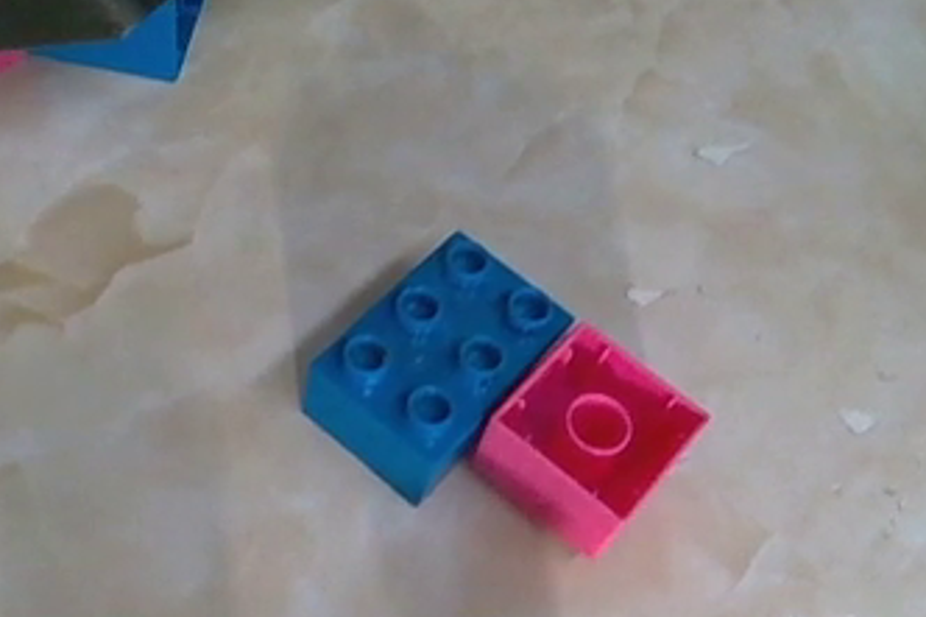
1. Which of the two gets the larger horizontal pixel coordinate, the pink lego located at (595,428) or the blue lego located at (419,372)?
the pink lego
2. Camera's view: is rightward or leftward the way to push the pink lego located at (595,428) so it ends up touching the blue lego located at (419,372)?
leftward
